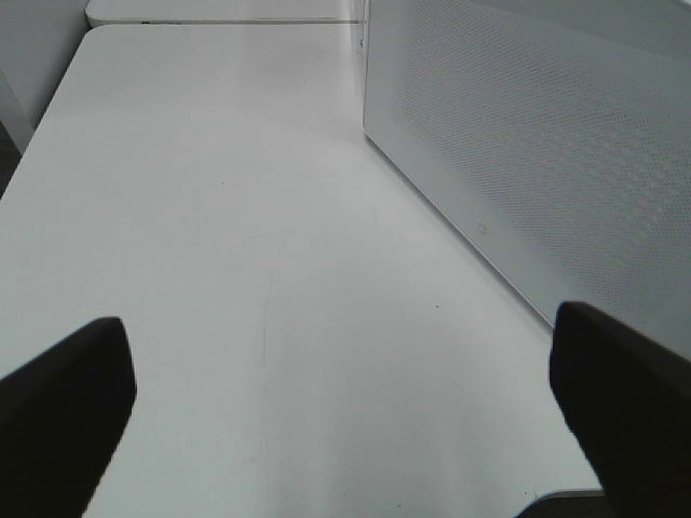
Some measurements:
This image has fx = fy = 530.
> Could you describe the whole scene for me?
The camera looks over a smooth, pale flat surface with a few faint scuffs and specks and nothing resting on it. A grey, finely dotted panel rises on the right, and two dark shapes, probably the gripper's fingers, reach in from the lower left and right.
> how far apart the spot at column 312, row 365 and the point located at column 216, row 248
0.138 m.
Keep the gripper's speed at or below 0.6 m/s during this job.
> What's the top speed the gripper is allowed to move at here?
The gripper may move at up to 0.6 m/s.
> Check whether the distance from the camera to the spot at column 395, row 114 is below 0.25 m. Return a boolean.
False
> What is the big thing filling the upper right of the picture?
A grey panel with a fine dotted texture
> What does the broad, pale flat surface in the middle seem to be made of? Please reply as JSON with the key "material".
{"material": "smooth painted metal or plastic, hard to tell which"}
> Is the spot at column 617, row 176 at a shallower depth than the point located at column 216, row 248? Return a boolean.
True
